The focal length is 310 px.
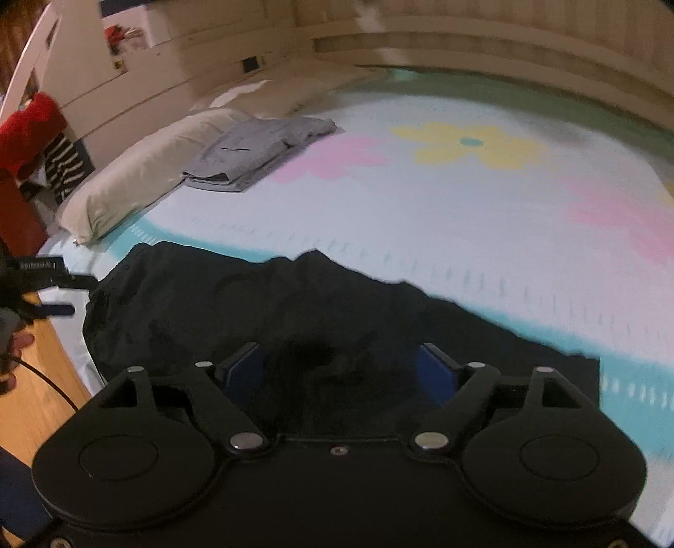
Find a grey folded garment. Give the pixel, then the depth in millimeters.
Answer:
[257,152], 536 millimeters

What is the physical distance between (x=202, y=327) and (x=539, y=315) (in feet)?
1.070

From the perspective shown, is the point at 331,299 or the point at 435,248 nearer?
the point at 331,299

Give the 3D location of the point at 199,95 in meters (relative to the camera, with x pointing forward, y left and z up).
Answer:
(0.835, 0.489, 0.633)

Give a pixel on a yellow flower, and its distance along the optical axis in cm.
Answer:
(472, 143), 52.3 cm

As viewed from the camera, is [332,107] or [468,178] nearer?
[468,178]

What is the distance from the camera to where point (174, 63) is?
0.710 m

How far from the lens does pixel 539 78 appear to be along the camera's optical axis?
2.394ft

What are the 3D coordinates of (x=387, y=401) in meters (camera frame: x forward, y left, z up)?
(0.216, -0.031, -0.085)

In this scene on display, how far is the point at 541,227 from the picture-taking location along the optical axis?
0.341 m

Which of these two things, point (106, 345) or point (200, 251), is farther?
point (200, 251)

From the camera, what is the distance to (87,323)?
0.290 meters

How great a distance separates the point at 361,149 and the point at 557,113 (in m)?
0.632

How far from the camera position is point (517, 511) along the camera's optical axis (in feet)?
0.116

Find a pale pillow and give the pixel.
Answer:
[139,173]

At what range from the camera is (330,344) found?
10.03 inches

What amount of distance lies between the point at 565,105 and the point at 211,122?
104.3 centimetres

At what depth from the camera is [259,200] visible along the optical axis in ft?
1.561

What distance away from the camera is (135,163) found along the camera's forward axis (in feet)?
1.670

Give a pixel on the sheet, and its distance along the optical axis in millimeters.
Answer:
(442, 219), 375 millimeters

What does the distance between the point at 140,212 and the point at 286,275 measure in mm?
436
